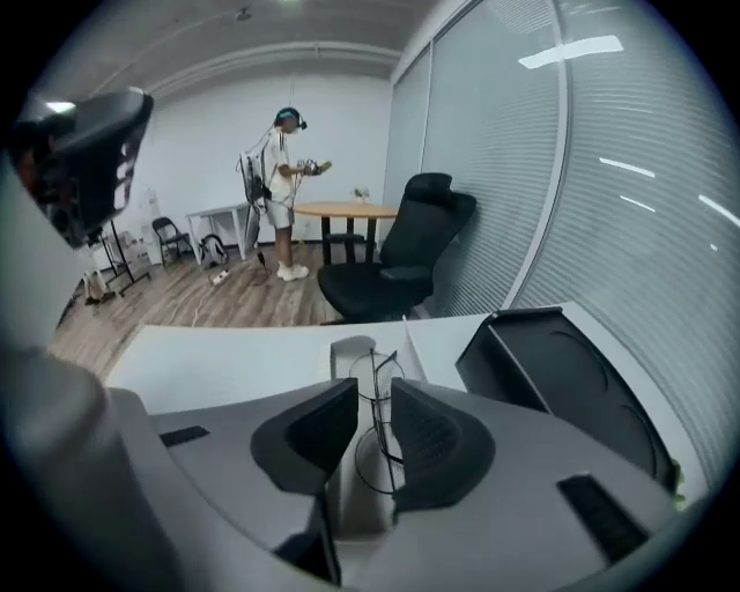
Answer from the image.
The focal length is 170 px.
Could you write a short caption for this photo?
A robot gripper hovers over a white table in an office while someone wearing a headset stands in the background.
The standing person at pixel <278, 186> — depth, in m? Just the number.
1.20
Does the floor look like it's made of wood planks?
Yes, it has a wood-plank look.
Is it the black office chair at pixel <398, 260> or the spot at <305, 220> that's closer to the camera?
black office chair at pixel <398, 260>
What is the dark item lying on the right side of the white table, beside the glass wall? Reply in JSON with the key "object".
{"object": "black tray"}
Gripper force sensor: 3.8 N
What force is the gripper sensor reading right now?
The gripper force sensor reads 3.8 N.
